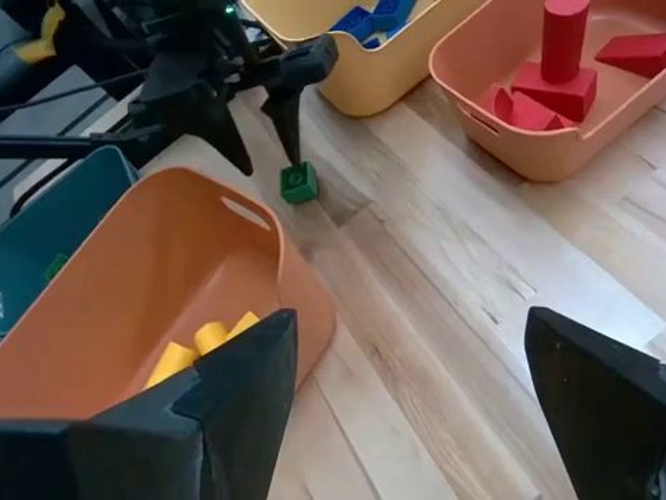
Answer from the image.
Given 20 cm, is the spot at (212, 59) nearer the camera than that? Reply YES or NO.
NO
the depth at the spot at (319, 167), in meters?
0.470
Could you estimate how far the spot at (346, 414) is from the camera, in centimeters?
33.6
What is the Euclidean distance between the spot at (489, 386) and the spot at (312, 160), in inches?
11.4
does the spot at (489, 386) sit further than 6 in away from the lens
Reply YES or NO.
YES
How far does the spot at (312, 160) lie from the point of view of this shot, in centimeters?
47.8
